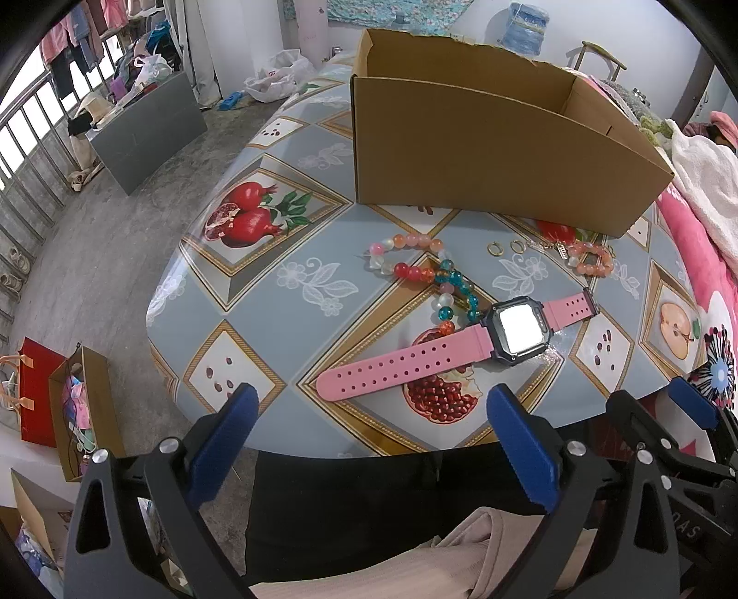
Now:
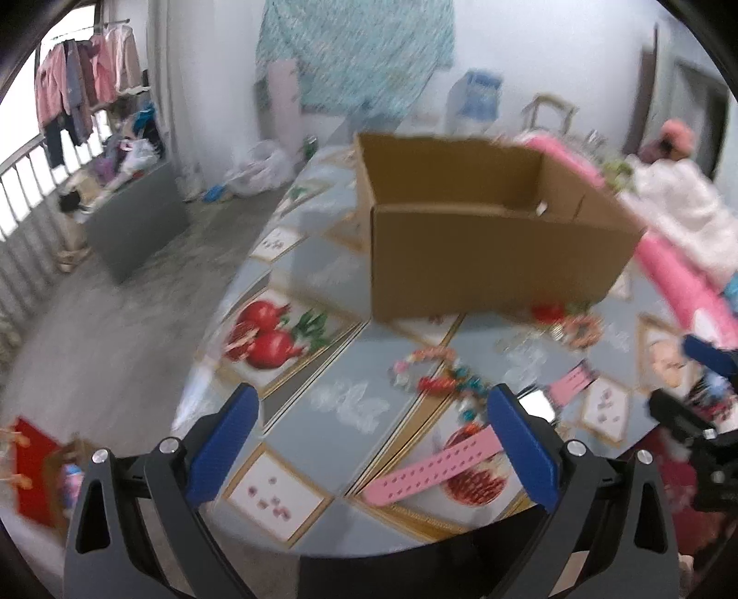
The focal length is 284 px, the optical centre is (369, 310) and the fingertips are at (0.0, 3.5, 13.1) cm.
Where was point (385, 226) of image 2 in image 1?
[368, 93]
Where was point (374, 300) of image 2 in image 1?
[358, 178]
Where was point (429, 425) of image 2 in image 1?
[398, 317]
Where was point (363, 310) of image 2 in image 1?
[349, 193]
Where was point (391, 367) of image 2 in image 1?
[367, 249]
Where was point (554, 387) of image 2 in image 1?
[548, 307]
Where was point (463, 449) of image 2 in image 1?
[431, 350]
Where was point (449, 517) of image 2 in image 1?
[406, 429]
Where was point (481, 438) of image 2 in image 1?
[454, 342]
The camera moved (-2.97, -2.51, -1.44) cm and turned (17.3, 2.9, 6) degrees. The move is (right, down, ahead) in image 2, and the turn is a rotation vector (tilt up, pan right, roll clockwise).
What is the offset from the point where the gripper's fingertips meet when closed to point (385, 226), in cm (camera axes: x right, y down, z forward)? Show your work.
In image 1: (368, 93)
Lens distortion: too large to triangulate
Depth by eye ≈ 17.2 cm
Right of the camera ≈ 1.1 cm
Down from the camera ≈ -5.3 cm
From the fingertips = (right, down, depth) − fingertips = (1.1, -5.3, 17.2) − (0.0, 3.5, 13.1) = (1.1, -8.8, 4.1) cm
Between the fingers? no
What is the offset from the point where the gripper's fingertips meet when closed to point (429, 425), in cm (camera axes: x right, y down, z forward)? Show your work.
In image 1: (398, 317)
Lens distortion: too large to triangulate
Depth by eye ≈ 18.7 cm
Right of the camera ≈ 4.3 cm
Down from the camera ≈ 8.2 cm
From the fingertips = (right, down, depth) − fingertips = (4.3, 8.2, 18.7) − (0.0, 3.5, 13.1) = (4.3, 4.7, 5.6) cm
Between the fingers? no
